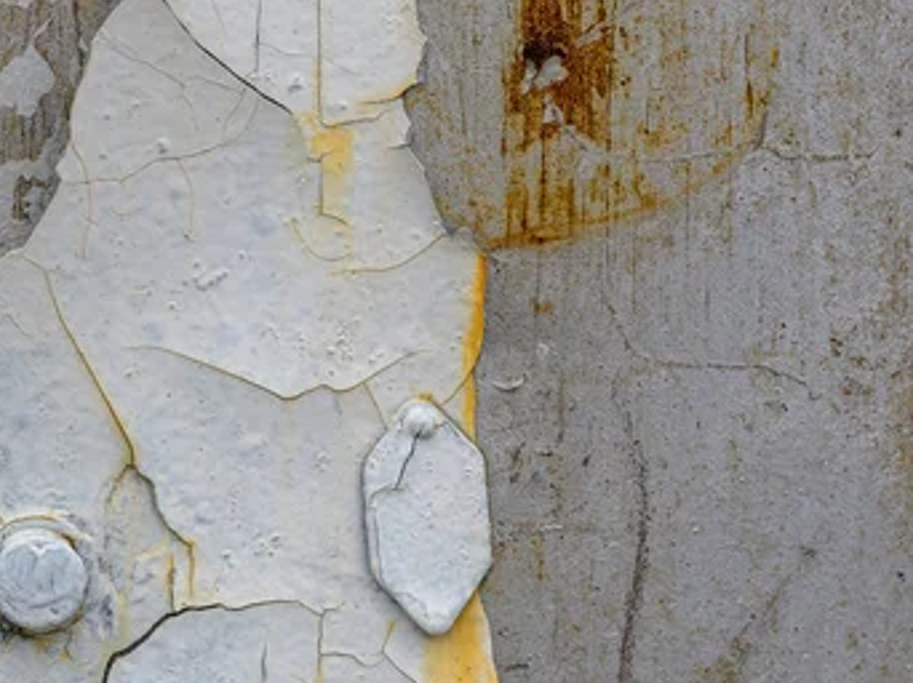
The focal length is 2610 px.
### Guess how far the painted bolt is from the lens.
Maybe 53.4 centimetres.

